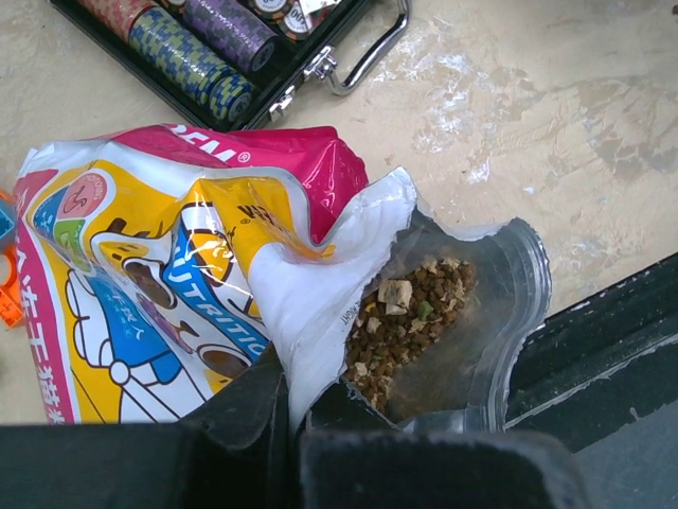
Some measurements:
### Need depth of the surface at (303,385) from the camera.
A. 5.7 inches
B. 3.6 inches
B.

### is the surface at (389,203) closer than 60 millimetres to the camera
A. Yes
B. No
B.

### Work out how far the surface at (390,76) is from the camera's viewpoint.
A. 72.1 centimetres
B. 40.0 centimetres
B.

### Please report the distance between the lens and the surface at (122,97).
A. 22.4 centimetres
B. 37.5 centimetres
B.

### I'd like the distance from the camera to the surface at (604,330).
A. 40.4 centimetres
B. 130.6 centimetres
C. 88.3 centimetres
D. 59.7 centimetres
A.

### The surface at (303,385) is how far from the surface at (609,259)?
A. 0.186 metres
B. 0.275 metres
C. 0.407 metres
C.

